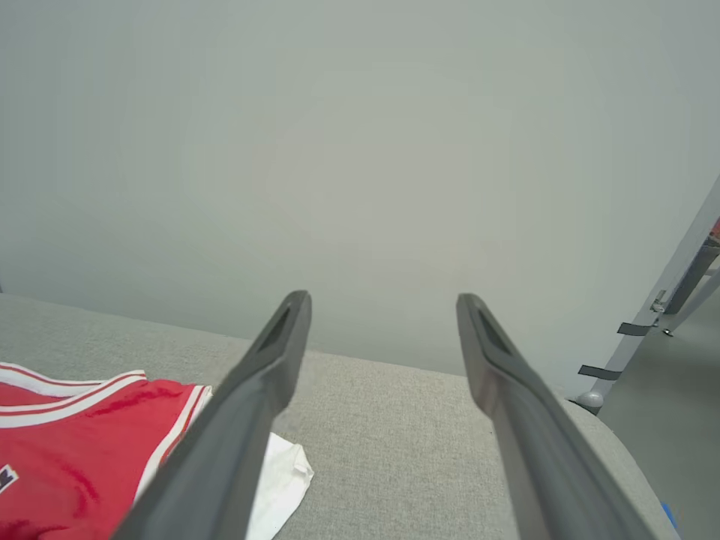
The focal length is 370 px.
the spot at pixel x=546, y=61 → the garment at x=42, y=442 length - 23.4 in
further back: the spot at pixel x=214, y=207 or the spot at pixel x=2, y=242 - the spot at pixel x=2, y=242
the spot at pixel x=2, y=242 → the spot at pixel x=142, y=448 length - 26.1 in
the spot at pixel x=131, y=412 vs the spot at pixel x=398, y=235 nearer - the spot at pixel x=131, y=412
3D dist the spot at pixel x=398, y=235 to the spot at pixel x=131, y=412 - 14.6 in
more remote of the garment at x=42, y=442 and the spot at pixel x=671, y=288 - the spot at pixel x=671, y=288
